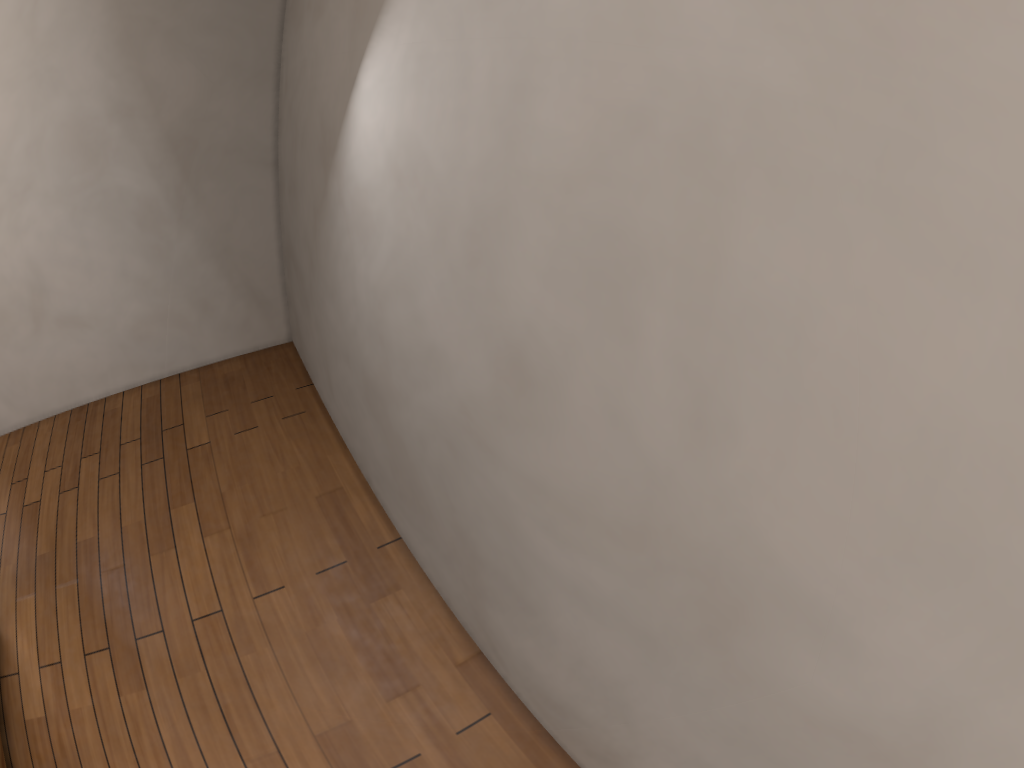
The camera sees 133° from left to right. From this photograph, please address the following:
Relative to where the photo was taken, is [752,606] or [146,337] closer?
[752,606]

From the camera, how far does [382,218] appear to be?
87.6 centimetres

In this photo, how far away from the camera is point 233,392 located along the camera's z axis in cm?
190.7

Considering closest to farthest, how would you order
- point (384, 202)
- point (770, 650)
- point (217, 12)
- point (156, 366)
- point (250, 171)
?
point (770, 650)
point (384, 202)
point (217, 12)
point (250, 171)
point (156, 366)

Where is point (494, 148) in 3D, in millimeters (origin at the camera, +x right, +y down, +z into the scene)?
(-23, -316, 535)

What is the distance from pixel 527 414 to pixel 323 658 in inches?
41.99

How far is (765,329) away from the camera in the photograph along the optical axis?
32.9 centimetres

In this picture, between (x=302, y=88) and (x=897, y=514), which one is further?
(x=302, y=88)

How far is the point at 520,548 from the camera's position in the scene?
78.1 cm

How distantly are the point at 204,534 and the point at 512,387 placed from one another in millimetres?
1410

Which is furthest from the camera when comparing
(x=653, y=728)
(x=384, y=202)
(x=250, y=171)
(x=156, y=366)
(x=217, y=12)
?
(x=156, y=366)

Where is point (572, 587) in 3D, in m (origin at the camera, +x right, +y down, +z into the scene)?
(0.101, 0.338, 0.677)

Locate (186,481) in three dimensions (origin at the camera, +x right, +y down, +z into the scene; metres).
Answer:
(-1.339, 0.401, 1.443)

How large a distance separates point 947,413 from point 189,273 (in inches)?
98.15

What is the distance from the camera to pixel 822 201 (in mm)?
256

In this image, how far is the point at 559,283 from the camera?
0.52 m

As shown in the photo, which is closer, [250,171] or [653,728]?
[653,728]

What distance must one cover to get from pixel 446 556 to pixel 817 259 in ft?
3.66

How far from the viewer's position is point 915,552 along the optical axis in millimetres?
242

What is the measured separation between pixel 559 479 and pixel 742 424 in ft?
1.02

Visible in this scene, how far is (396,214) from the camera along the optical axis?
2.681ft

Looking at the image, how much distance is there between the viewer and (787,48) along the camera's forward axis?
0.23 metres

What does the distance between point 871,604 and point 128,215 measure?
2.53 m
